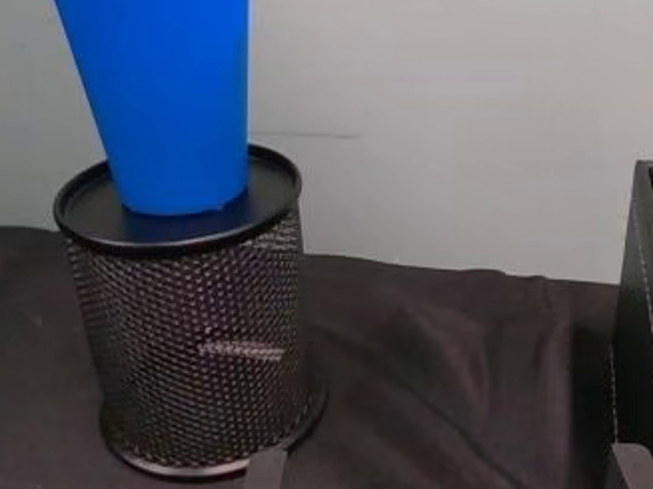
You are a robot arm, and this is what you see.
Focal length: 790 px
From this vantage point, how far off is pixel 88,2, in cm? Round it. ~23 centimeters
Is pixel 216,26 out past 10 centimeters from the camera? yes
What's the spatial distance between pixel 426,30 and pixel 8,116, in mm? ~427 millimeters
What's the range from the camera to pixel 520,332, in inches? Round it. ~14 inches
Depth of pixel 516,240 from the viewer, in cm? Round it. ~72 centimeters
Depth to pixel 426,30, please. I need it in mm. ~647 millimeters
